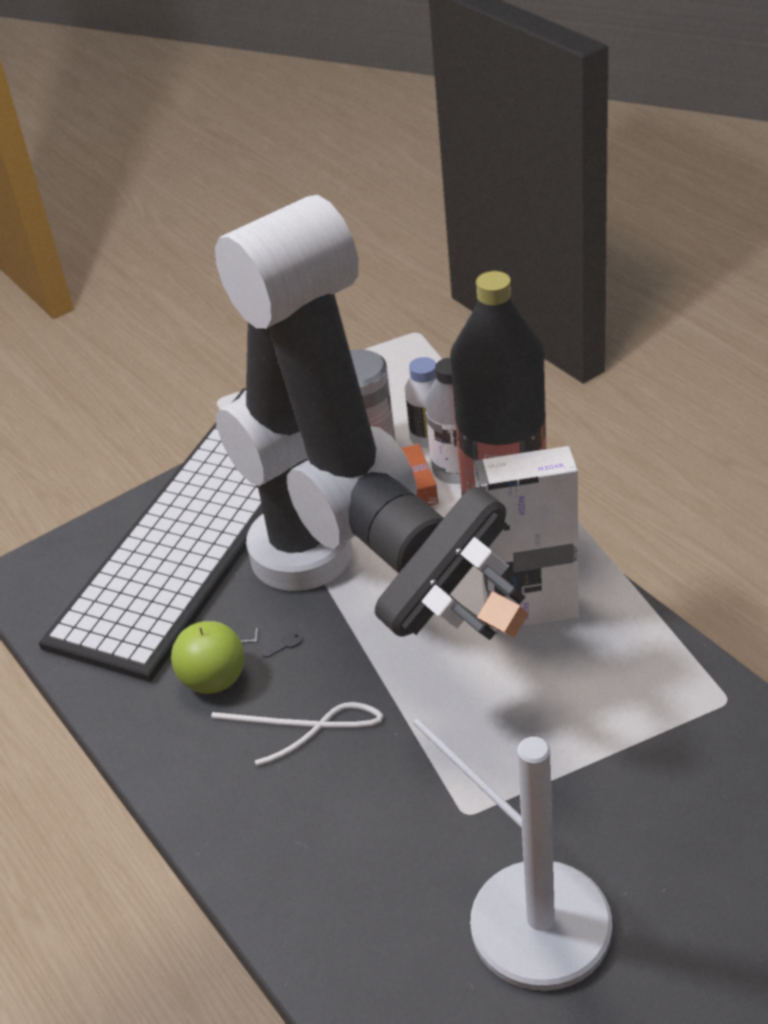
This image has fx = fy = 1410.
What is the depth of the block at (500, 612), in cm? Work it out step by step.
Real size ≈ 3.4 cm
Endpoints: (485, 605), (521, 624)
Apparent size = √((521 - 485)² + (624 - 605)²) = 41 px
Depth = focal length · real size / apparent size = 1410 · 3.4 / 41 = 116.9 cm
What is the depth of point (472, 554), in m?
1.174
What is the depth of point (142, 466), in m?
2.774
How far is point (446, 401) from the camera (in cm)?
147.1
